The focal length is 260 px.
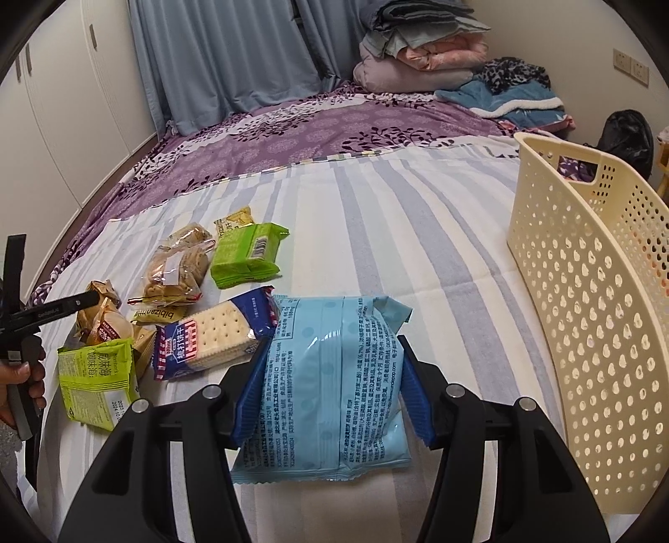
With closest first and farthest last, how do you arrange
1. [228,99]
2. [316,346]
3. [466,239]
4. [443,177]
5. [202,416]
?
[202,416] < [316,346] < [466,239] < [443,177] < [228,99]

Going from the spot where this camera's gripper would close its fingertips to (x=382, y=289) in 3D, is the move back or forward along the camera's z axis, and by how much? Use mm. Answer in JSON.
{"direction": "forward", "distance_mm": 73}

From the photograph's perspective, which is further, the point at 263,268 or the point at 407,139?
the point at 407,139

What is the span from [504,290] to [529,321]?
0.04 meters

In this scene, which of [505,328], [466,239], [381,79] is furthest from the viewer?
[381,79]

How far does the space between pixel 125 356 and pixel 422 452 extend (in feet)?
0.73

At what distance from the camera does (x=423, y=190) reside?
299 mm

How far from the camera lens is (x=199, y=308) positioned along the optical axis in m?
0.22

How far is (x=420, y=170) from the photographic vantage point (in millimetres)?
355

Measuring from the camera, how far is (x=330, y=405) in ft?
0.31

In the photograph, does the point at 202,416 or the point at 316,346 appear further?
the point at 316,346

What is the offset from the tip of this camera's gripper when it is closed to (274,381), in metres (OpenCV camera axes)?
(-0.024, 0.006, -0.035)

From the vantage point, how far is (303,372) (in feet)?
0.32

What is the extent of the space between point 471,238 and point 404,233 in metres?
0.07

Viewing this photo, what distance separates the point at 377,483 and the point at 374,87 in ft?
4.38

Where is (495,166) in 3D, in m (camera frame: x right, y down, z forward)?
(0.275, -0.185, 0.347)

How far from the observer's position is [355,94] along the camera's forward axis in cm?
100.4

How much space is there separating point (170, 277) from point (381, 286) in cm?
18.4

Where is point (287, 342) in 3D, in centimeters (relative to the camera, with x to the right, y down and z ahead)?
(-1.9, 2.8, 10.3)

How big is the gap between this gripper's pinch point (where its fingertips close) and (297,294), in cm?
9.3

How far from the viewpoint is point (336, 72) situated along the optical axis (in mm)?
1057

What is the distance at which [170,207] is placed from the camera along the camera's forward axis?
542 millimetres

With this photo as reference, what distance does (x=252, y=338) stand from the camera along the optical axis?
0.568 feet

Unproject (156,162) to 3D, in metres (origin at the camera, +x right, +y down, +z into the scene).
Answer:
(-0.851, -0.542, 0.929)

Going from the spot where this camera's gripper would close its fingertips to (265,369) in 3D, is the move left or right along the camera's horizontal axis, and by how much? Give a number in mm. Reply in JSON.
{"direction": "left", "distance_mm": 29}

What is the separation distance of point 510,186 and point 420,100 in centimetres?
89.2

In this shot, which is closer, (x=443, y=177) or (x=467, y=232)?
(x=467, y=232)
